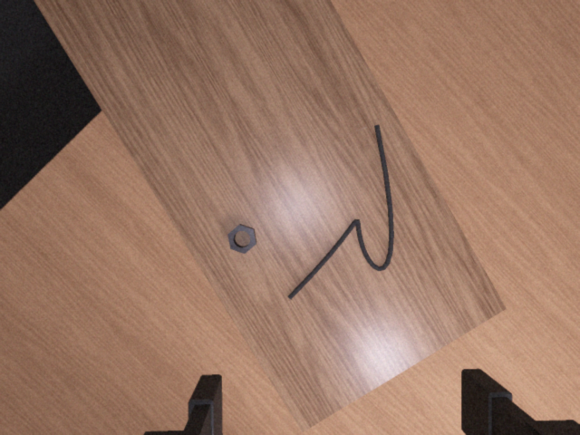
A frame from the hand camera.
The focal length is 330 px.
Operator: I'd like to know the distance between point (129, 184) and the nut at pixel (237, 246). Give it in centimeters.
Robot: 16.0cm
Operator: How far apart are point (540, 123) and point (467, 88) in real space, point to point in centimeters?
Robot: 10.8cm
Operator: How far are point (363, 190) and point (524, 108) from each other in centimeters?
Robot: 23.5cm
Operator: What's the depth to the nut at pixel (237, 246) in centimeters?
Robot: 41.0cm
